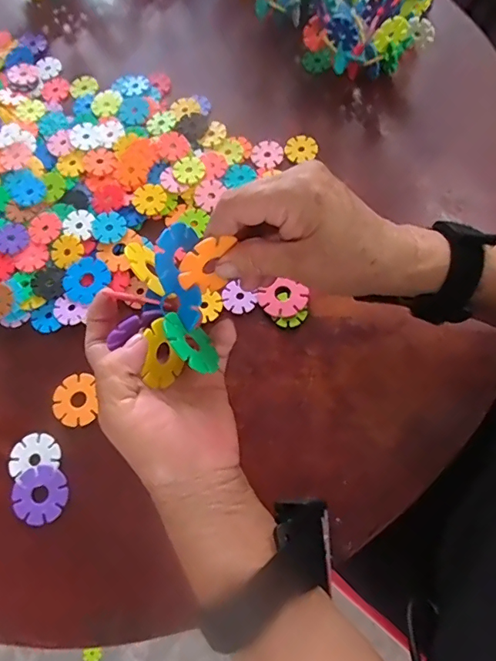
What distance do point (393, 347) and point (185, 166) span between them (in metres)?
0.259

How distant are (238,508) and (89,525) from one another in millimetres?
163

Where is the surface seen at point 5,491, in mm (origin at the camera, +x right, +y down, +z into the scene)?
(-191, 127, 368)

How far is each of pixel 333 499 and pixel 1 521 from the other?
0.837 feet

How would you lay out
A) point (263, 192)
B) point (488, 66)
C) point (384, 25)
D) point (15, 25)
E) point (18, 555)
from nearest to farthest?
point (263, 192), point (18, 555), point (384, 25), point (488, 66), point (15, 25)

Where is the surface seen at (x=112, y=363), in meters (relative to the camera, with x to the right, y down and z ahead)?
(-0.074, 0.018, 0.253)

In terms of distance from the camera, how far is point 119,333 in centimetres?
28.6

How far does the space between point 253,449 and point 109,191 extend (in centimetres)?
27.6

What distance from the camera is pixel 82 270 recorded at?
42.3cm

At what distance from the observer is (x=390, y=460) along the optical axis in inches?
13.88

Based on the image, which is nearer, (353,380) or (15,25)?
(353,380)

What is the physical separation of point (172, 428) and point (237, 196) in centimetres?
13.1

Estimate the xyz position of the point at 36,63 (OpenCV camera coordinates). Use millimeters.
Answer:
(-234, -295, 515)

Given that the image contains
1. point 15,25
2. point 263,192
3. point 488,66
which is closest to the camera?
point 263,192

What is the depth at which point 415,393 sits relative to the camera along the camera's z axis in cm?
36.4

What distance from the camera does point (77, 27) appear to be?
556mm

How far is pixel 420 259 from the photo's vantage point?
26.1 centimetres

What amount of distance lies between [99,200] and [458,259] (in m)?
0.327

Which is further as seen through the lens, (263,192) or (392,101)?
(392,101)

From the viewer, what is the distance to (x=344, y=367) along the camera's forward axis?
37.9 cm

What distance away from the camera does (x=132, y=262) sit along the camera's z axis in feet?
0.942

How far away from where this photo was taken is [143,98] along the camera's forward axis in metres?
0.480
